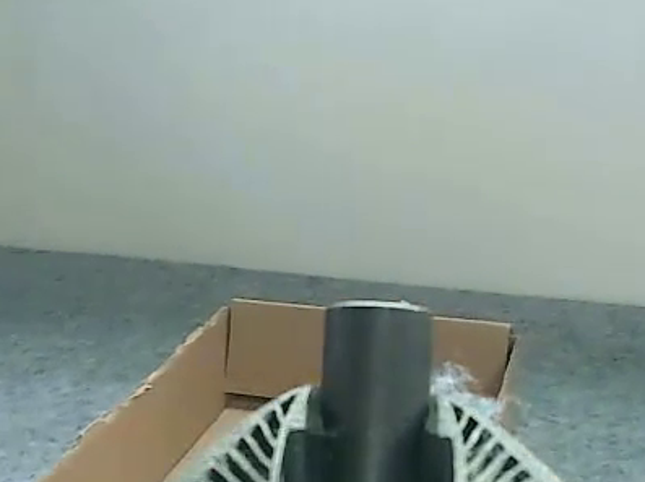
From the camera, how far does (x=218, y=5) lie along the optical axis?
0.492 metres

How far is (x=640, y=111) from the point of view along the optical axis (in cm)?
40.5

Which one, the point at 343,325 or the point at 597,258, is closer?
the point at 343,325

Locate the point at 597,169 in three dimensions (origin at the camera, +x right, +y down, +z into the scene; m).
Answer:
(0.165, -0.044, 0.428)

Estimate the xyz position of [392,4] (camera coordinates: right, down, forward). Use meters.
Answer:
(0.042, -0.142, 0.443)

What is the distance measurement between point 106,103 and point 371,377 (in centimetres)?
49.0

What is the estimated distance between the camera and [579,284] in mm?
460

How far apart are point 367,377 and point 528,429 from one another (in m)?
0.260

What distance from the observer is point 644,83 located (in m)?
0.399

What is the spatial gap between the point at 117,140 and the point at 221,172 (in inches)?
3.40

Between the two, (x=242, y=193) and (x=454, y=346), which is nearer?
(x=454, y=346)

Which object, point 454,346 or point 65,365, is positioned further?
point 65,365

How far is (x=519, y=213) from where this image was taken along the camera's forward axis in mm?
459

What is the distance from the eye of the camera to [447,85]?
447mm

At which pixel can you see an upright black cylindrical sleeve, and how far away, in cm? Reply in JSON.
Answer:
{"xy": [377, 380], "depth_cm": 11.3}

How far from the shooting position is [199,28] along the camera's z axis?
1.655ft

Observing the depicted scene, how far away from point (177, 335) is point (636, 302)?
29.3cm

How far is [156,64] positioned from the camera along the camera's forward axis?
52.9 centimetres
